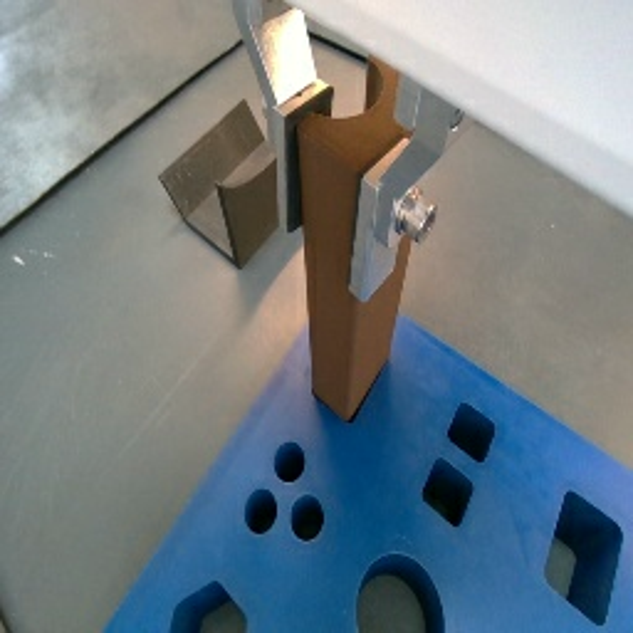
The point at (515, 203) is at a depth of 14.8 inches.
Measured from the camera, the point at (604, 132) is 2.4 inches away.
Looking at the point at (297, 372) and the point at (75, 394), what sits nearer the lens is the point at (297, 372).
